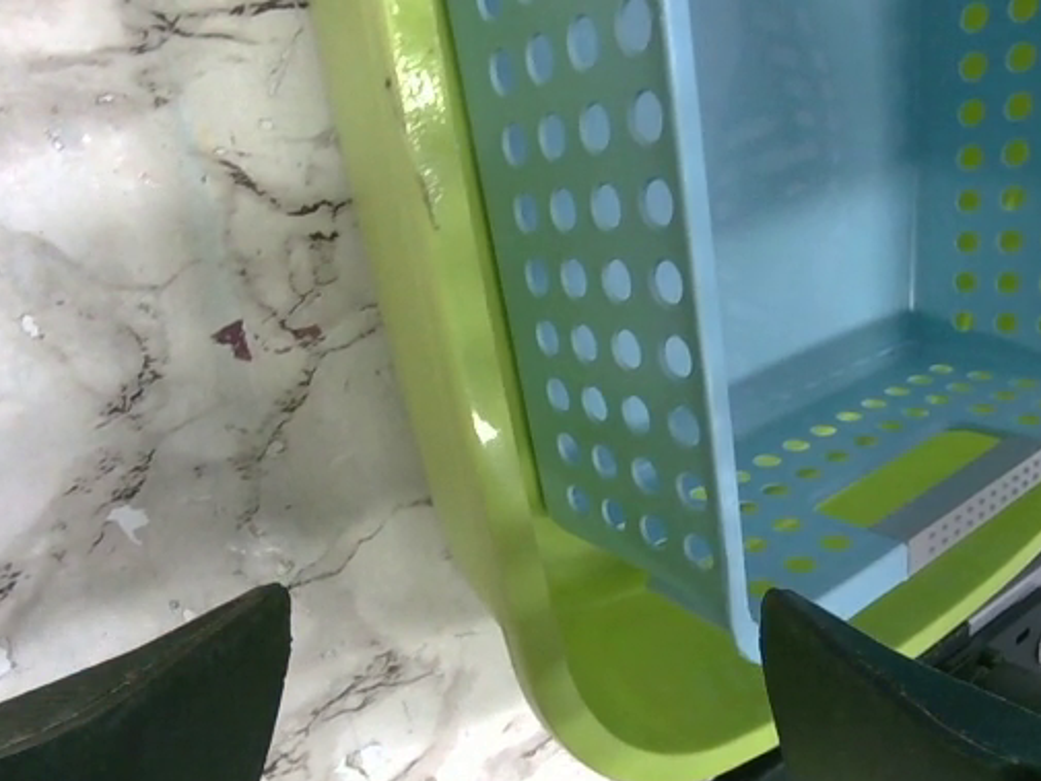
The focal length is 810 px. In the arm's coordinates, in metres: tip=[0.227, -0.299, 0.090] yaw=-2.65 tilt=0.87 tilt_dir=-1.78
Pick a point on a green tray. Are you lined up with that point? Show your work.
Green tray: pixel (637, 685)
Where the gripper would land if lowered straight down: (511, 601)
Error right in the picture: about 0.051 m
Error up in the picture: about -0.041 m
Picture right, in the arm's axes = (cos(yaw), sin(yaw)) = (cos(-2.65), sin(-2.65)) = (-0.882, -0.472)
Picture up, in the arm's axes = (-sin(yaw), cos(yaw)) = (0.472, -0.882)
Move = error right * picture right + error up * picture up = 0.051 * (-0.882, -0.472) + (-0.041) * (0.472, -0.882) = (-0.064, 0.012) m
New position = tip + move = (0.227, -0.299) + (-0.064, 0.012) = (0.163, -0.287) m
Distance to move = sqrt((-0.064)^2 + 0.012^2) = 0.065 m
Lined up (within 0.02 m)? 0.065 >= 0.02, so no
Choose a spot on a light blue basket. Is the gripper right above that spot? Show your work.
Light blue basket: pixel (825, 248)
Where the gripper would land if lowered straight down: (511, 601)
Error right in the picture: about 0.175 m
Error up in the picture: about 0.072 m
Picture right, in the arm's axes = (cos(yaw), sin(yaw)) = (cos(-2.65), sin(-2.65)) = (-0.882, -0.472)
Picture up, in the arm's axes = (-sin(yaw), cos(yaw)) = (0.472, -0.882)
Move = error right * picture right + error up * picture up = 0.175 * (-0.882, -0.472) + 0.072 * (0.472, -0.882) = (-0.120, -0.146) m
New position = tip + move = (0.227, -0.299) + (-0.120, -0.146) = (0.107, -0.445) m
Distance to move = sqrt((-0.120)^2 + (-0.146)^2) = 0.189 m
Lined up (within 0.02 m)? 0.189 >= 0.02, so no
